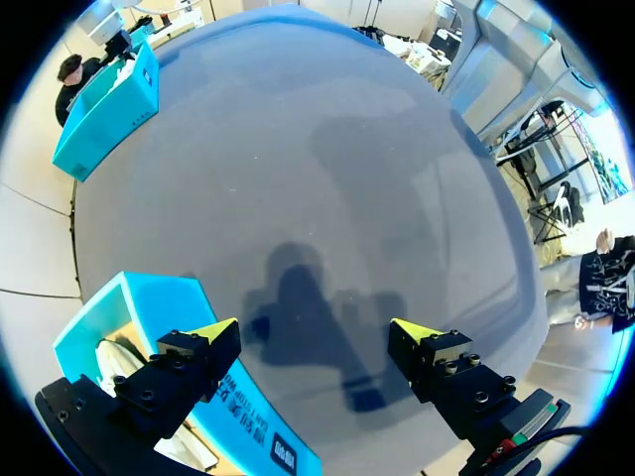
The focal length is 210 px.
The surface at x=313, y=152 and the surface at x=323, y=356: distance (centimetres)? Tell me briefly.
About 29.5 centimeters, straight-line.
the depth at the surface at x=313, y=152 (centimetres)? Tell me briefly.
Roughly 30.2 centimeters.
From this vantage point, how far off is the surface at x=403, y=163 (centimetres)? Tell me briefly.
Around 30.9 centimeters.
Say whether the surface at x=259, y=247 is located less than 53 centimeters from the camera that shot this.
Yes.
